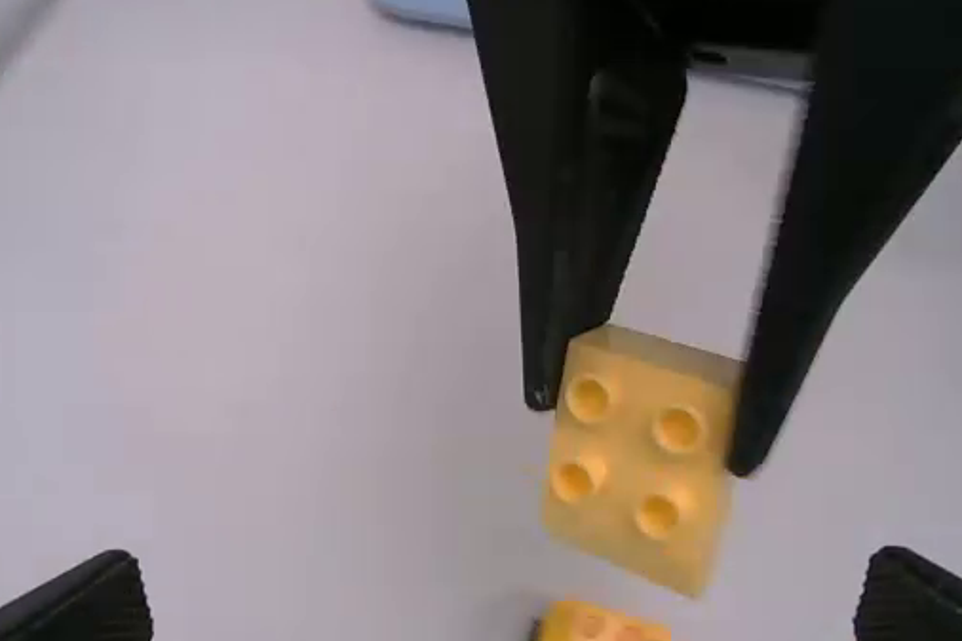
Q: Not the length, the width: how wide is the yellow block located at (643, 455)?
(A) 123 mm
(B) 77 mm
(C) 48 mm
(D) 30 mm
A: (D)
